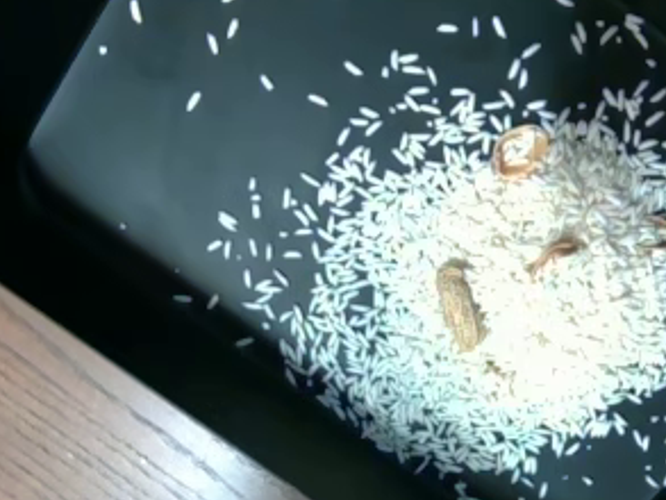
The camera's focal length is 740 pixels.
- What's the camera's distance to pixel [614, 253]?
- 228 millimetres, roughly.
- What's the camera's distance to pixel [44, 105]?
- 264 millimetres, roughly.
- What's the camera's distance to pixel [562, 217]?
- 230 millimetres, roughly.
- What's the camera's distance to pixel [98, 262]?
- 268 millimetres, roughly.
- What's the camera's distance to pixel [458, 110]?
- 235 millimetres, roughly.
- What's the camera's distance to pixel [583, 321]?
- 234 millimetres, roughly.
